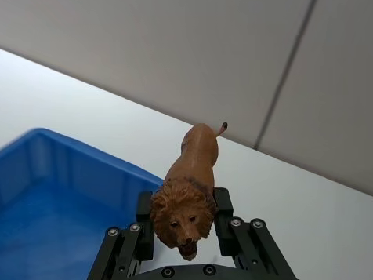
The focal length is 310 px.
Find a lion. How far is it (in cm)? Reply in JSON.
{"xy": [189, 184], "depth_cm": 15.8}
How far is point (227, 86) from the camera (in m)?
0.50
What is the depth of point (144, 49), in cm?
53.5
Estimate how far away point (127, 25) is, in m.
0.53
